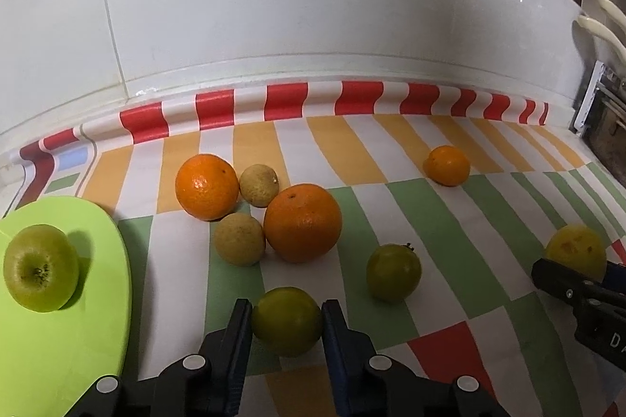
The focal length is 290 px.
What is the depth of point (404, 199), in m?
0.197
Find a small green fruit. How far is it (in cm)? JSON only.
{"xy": [286, 327], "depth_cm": 10.9}
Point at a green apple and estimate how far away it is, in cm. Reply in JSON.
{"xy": [41, 267], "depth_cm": 11.3}
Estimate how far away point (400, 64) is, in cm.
26.5
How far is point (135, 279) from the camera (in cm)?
15.5
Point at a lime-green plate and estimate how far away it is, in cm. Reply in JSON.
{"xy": [51, 367], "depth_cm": 10.9}
